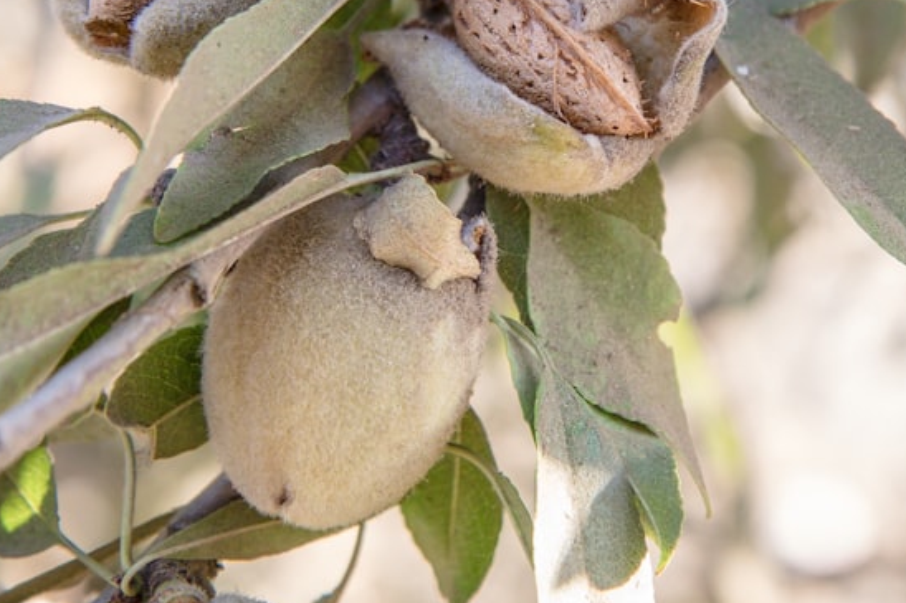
* **width of the green unripe almond located at [344, 357]:** 0.03 metres
* **straight-line distance the cracked open almond located at [559, 63] to the sunlit leaf located at [52, 316]:** 0.07 metres
* **the green unripe almond located at [344, 357] distance from lens:** 0.26 metres
